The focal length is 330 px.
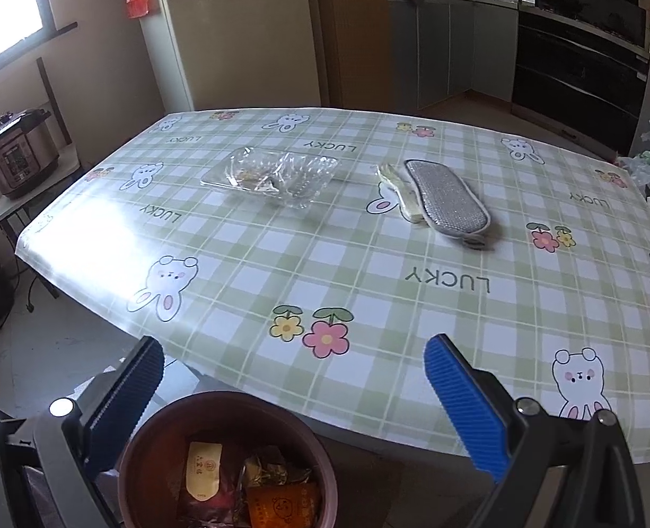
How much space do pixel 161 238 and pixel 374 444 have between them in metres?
0.561

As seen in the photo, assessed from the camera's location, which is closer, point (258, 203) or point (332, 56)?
point (258, 203)

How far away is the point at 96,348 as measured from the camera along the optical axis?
83.0 centimetres

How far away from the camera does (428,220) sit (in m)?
0.362

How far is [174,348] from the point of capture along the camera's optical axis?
29.6cm

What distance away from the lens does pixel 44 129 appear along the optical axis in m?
0.729

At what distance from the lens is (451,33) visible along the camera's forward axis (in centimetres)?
145.9

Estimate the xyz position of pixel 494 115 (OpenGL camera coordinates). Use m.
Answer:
(1.130, 0.944, -1.767)

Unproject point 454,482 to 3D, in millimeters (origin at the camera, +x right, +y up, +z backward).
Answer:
(288, -469, -546)

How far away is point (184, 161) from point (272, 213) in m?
0.276

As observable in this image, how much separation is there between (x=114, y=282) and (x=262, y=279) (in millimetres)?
202

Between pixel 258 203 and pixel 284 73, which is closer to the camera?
pixel 258 203

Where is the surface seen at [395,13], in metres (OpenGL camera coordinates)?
(0.349, 1.110, -1.123)

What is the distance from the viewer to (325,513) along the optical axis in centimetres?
26.8

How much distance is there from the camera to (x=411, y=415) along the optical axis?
23.7 centimetres

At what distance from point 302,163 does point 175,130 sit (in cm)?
43.0

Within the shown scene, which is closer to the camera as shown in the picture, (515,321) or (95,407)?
(95,407)

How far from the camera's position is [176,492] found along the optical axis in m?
0.326

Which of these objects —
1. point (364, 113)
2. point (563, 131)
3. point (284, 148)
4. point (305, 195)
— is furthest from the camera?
point (563, 131)

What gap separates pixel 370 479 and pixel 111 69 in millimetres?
1666

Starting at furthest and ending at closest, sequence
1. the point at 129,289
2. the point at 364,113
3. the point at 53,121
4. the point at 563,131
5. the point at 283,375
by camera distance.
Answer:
1. the point at 563,131
2. the point at 53,121
3. the point at 364,113
4. the point at 129,289
5. the point at 283,375

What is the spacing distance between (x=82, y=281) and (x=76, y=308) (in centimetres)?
82.4

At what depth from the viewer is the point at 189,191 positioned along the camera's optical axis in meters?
0.483
